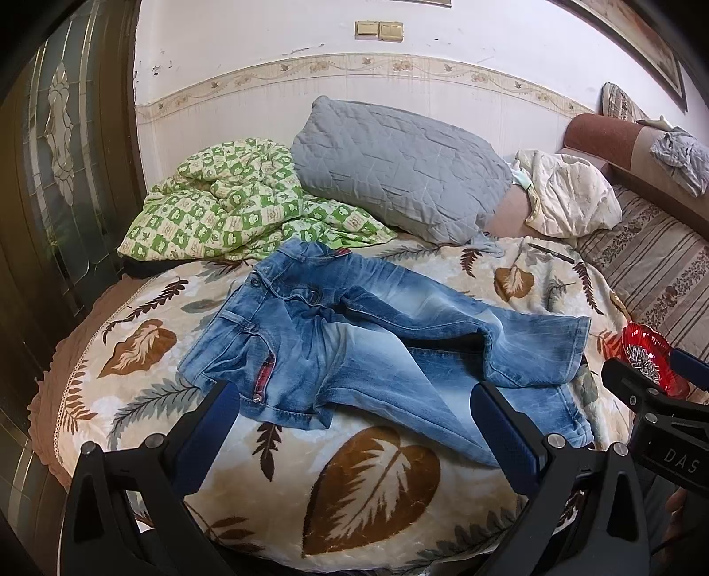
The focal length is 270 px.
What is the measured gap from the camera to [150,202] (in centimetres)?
62.1

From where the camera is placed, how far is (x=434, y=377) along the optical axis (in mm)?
316

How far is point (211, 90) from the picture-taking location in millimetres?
721

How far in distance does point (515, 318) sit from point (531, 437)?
37.6cm

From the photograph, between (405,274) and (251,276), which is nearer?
(251,276)

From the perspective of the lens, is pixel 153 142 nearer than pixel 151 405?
No

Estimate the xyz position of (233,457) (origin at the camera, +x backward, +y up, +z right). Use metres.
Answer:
(-0.227, -0.157, -0.122)

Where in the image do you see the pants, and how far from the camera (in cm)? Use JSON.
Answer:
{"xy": [355, 346], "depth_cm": 28.7}

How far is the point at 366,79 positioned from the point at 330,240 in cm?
67.7

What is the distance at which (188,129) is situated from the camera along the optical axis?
0.81 m

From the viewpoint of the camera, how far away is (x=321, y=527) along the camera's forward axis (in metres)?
0.18

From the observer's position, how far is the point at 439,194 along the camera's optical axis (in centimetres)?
57.5

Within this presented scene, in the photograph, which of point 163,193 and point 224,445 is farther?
point 163,193

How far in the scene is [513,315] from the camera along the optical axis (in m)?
0.39

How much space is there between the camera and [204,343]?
12.11 inches

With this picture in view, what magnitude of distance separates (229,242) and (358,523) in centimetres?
55.8

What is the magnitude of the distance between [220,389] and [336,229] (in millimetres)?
595

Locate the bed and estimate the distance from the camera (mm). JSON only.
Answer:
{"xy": [372, 488], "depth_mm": 213}

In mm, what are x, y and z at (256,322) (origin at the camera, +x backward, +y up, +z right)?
(-350, -24, -131)
